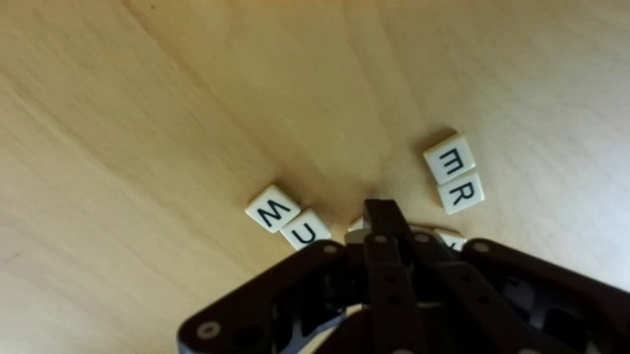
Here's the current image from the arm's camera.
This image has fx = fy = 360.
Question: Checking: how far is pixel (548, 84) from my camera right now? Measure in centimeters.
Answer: Close to 15.1 cm.

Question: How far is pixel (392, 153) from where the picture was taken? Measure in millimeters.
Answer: 160 mm.

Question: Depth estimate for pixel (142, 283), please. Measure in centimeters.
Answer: I'd estimate 18.2 cm.

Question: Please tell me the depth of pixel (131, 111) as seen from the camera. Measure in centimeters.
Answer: 14.0 cm, roughly.

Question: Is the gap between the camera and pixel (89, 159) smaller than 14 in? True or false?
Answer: true

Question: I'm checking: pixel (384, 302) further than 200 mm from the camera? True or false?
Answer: false

